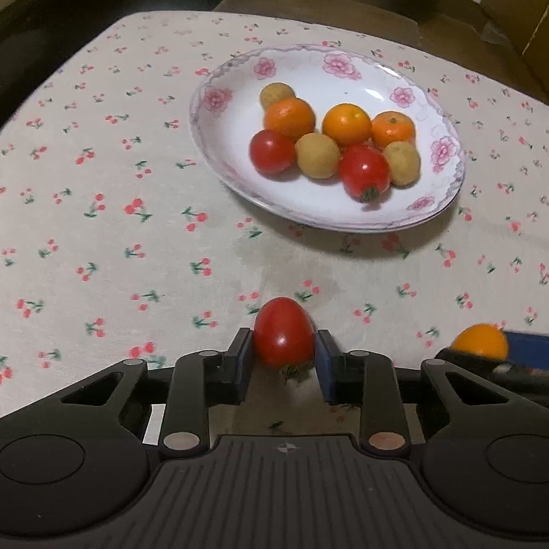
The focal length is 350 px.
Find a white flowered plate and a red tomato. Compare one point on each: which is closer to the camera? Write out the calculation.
White flowered plate: pixel (226, 114), depth: about 22.6 cm
Red tomato: pixel (283, 327), depth: about 14.4 cm
Comparison: 14.4 < 22.6
Closer: red tomato
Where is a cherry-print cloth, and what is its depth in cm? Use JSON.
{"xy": [89, 243], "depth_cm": 18.6}
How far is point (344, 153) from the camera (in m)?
0.205
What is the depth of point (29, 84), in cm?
26.9
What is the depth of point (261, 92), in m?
0.230
